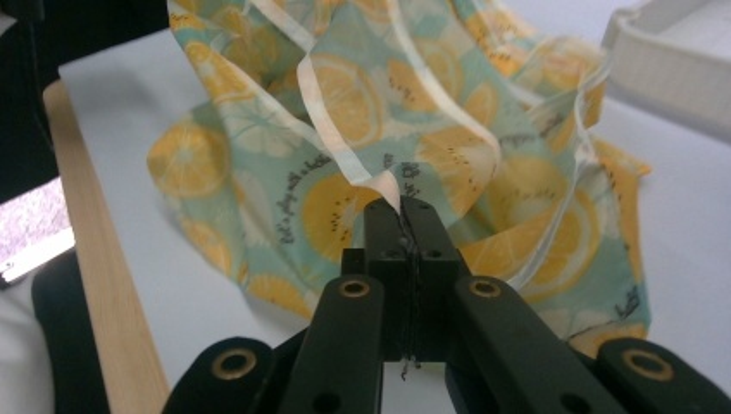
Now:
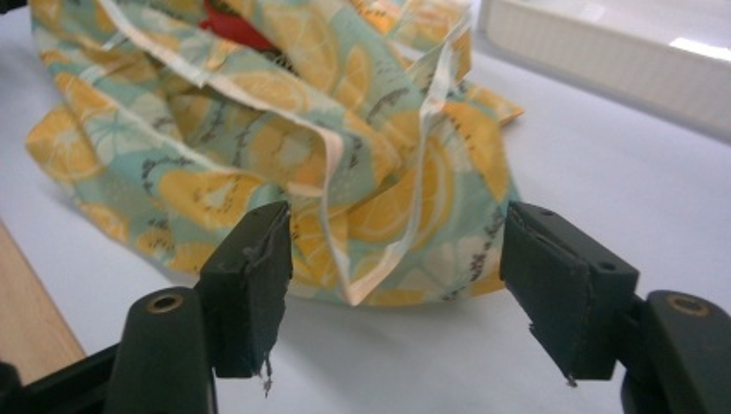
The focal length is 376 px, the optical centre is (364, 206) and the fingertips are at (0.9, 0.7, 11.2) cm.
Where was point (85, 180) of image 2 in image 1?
[192, 199]
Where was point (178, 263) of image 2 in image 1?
[257, 291]
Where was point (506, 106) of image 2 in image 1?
[629, 162]
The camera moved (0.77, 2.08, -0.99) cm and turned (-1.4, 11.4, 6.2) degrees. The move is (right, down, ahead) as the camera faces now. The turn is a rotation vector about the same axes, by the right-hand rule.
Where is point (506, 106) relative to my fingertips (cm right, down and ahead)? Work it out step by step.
Same point in image 1: (629, 162)
Lens distortion: small
Without the rotation = (629, 162) rotated by (1.4, -11.4, -6.2) degrees = (525, 136)
Disparity in y = 136 − 106 = 30 px
Pixels from centre = 136 − 206 = -70 px
Depth = (focal length × move down − pixels from centre × move ahead) ÷ disparity = (376 × 2.08 − (-70) × (-0.99)) ÷ 30 = (782.08 − 69.3) ÷ 30 = 712.78 ÷ 30 = 23.8 cm
Right of the camera = (x − centre x) × depth ÷ focal length = (506 − 364) × 23.8 ÷ 376 = 9.0 cm
Down from the camera = (y − centre y) × depth ÷ focal length = (106 − 206) × 23.8 ÷ 376 = -6.3 cm
Offset = (right, down, depth) − fingertips = (9.0, -6.3, 23.8) − (0.9, 0.7, 11.2) = (8.1, -7.0, 12.6) cm
Is that point where the fingertips would close? no
